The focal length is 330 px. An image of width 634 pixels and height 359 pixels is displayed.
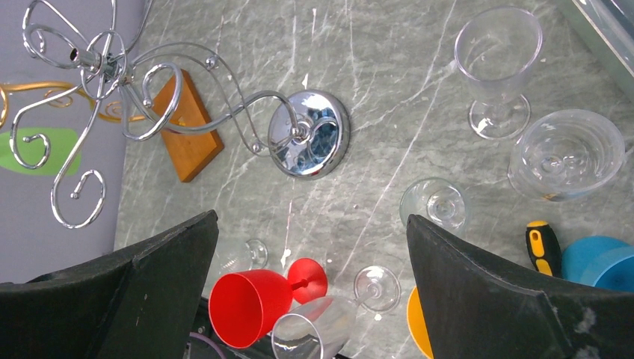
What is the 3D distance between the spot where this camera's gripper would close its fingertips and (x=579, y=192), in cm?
19.5

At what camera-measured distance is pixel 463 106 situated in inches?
16.73

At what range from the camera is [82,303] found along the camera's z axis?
6.6 cm

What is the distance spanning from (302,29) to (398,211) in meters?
0.349

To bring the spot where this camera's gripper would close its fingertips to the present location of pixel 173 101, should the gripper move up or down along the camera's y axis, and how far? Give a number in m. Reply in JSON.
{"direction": "up", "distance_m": 0.062}

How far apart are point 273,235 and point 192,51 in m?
0.440

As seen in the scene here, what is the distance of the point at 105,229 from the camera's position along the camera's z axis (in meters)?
0.797

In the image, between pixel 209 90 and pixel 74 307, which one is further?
pixel 209 90

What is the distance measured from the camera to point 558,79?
37.7 cm

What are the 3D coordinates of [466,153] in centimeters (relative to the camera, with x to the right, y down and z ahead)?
(18.7, -3.2, 41.9)

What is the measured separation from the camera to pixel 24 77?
2.079 feet

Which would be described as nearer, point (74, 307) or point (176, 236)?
point (74, 307)

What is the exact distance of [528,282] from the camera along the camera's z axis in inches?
2.77

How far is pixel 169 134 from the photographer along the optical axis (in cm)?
67.8

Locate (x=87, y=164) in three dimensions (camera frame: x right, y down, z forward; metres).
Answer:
(-0.547, -0.032, 0.748)

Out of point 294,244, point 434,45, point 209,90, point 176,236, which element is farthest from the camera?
point 209,90

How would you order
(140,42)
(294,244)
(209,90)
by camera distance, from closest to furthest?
(294,244)
(209,90)
(140,42)

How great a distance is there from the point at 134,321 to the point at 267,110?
526mm

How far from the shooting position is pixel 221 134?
63.4 cm

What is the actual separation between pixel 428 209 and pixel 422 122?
0.394ft

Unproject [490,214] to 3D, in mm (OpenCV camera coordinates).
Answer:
(208, 45, 402)

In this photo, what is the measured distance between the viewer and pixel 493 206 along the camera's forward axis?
401mm

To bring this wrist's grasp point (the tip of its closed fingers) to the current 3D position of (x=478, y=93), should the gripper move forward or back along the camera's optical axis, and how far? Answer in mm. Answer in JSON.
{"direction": "forward", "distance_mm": 112}

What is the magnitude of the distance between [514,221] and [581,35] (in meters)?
0.222

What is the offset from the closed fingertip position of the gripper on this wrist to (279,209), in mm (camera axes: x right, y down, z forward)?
(-68, 36, 406)

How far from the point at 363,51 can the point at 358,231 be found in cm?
27.4
